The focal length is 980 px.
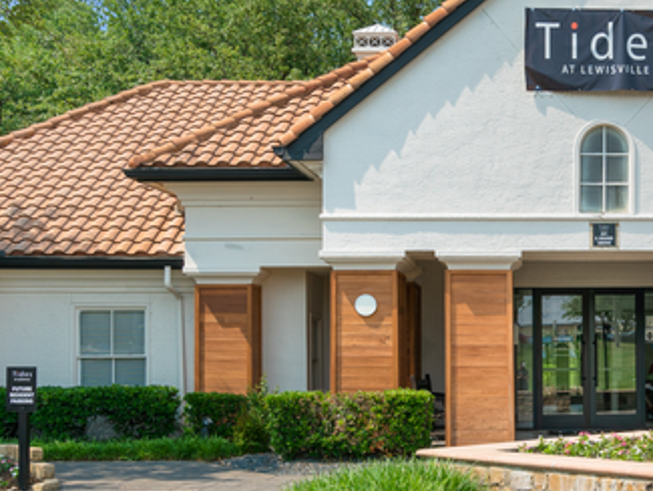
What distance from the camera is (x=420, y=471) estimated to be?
9009mm

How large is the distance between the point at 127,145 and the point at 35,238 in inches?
150

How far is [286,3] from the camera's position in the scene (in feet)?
124

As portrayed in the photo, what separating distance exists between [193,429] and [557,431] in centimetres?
631

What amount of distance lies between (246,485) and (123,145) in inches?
425

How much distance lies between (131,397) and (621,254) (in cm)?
835

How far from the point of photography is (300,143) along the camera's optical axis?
15.3 meters

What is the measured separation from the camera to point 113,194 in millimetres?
20073

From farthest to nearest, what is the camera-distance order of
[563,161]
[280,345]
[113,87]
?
1. [113,87]
2. [280,345]
3. [563,161]

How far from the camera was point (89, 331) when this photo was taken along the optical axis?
61.1 feet

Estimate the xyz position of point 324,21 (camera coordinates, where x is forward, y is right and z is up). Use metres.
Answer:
(38.79, 0.04, 8.69)

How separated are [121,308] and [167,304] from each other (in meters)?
0.82

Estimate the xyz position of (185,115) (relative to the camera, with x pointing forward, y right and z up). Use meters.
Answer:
(22.05, -2.90, 2.79)

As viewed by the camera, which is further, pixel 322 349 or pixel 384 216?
pixel 322 349

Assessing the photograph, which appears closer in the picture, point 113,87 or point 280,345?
point 280,345

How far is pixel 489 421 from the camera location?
48.5 feet

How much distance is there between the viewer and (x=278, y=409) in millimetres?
14785

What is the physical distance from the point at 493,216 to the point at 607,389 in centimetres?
514

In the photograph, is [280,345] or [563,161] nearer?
[563,161]

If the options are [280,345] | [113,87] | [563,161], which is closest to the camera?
[563,161]

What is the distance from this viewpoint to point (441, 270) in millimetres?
18813

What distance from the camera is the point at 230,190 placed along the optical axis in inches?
671

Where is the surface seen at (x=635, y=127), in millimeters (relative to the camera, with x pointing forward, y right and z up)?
(14574, 4748, 1818)
